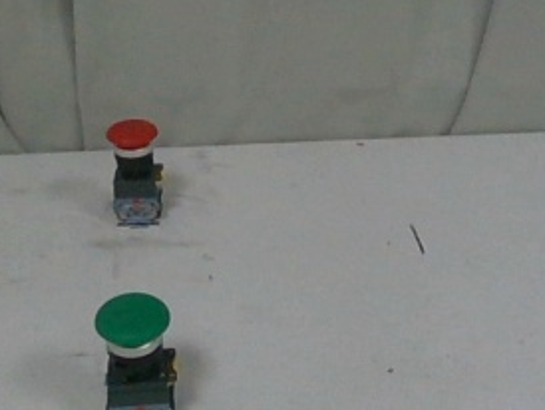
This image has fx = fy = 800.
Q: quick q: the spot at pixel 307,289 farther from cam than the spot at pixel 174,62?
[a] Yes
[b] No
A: [b] No
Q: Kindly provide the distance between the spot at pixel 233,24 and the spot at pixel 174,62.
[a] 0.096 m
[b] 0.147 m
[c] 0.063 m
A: [c] 0.063 m
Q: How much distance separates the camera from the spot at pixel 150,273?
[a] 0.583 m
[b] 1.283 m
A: [a] 0.583 m
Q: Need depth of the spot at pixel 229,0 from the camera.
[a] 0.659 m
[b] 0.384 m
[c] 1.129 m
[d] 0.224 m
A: [a] 0.659 m
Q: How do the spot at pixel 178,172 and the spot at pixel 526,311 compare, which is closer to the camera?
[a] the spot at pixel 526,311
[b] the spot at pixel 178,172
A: [a] the spot at pixel 526,311
